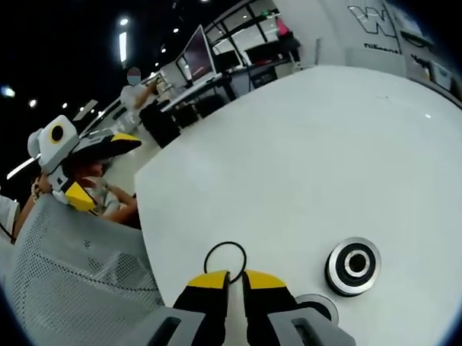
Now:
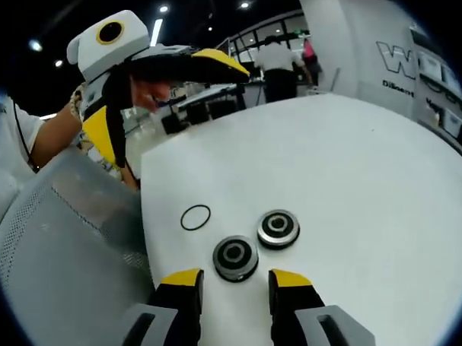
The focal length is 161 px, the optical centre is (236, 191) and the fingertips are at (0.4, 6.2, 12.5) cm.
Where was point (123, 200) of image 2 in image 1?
[123, 244]
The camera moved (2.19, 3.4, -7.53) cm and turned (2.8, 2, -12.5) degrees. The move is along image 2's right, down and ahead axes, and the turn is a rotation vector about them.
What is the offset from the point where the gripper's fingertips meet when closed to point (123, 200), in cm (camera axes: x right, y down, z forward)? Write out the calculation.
Match in image 1: (123, 244)
Lens distortion: too large to triangulate
Estimated depth ≈ 24.9 cm
Right of the camera ≈ -21.2 cm
Down from the camera ≈ 1.7 cm
From the fingertips = (right, down, depth) − fingertips = (-21.2, 1.7, 24.9) − (0.4, 6.2, 12.5) = (-21.6, -4.5, 12.4) cm
If I closed now, would that point be between the fingertips? no
